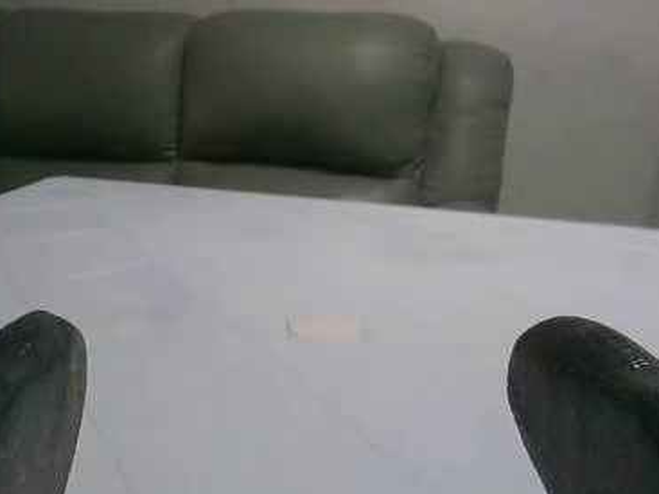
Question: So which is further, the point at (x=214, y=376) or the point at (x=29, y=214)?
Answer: The point at (x=29, y=214), I'd say.

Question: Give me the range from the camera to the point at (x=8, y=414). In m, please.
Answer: Looks like 0.067 m.

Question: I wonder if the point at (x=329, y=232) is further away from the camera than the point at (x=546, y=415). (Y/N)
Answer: Y

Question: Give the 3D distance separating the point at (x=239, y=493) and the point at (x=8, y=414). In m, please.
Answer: 0.221 m

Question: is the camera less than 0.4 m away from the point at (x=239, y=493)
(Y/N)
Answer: Y

